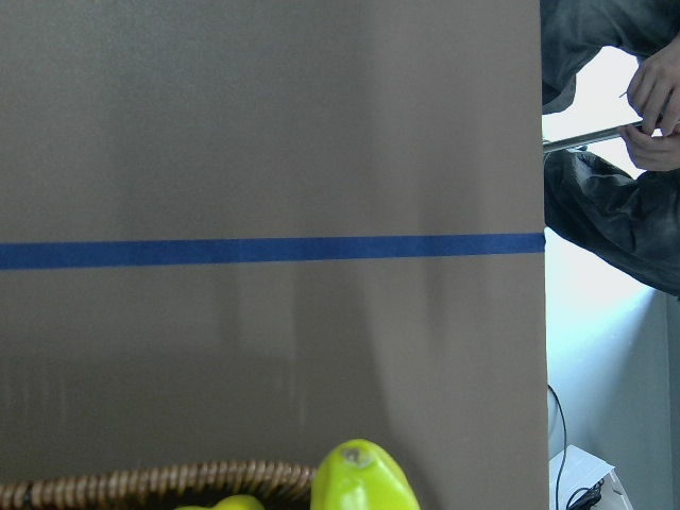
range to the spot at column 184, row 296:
205 mm.
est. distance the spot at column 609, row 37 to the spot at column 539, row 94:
618 mm.
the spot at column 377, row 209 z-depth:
228 mm.
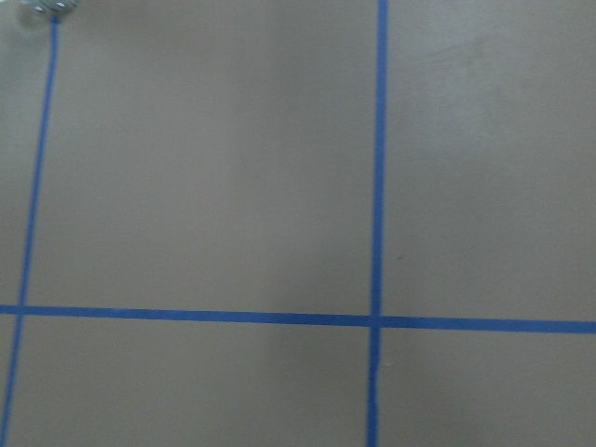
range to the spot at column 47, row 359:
467 mm.
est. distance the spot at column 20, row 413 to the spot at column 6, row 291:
136 mm.
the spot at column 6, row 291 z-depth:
493 mm.
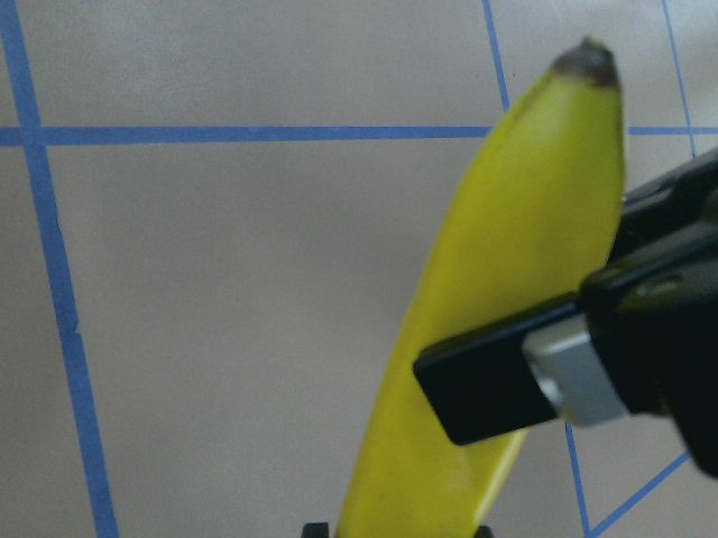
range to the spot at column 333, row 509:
349 mm.
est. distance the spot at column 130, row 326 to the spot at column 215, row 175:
105 mm.
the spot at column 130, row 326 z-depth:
288 mm.
